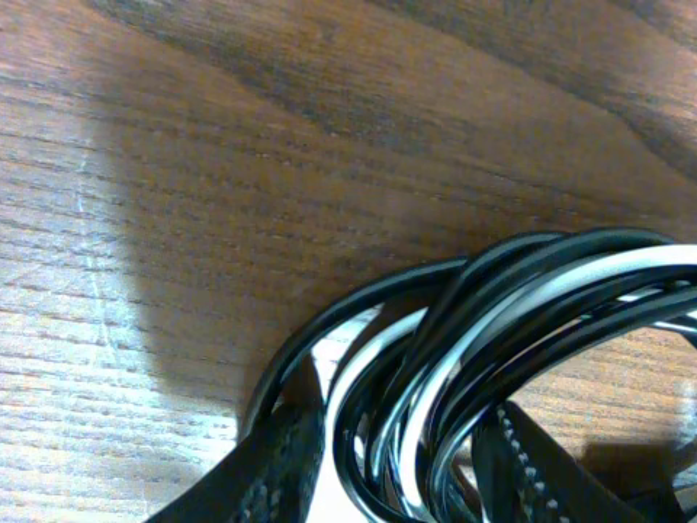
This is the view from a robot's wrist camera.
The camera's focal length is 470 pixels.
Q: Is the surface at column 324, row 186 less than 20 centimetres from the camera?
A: yes
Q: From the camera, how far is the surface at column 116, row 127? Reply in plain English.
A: Along the camera's viewing axis, the surface at column 116, row 127 is 7.5 centimetres out.
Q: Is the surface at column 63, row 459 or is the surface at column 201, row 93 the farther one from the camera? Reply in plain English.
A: Of the surface at column 63, row 459 and the surface at column 201, row 93, the more distant from the viewpoint is the surface at column 63, row 459.
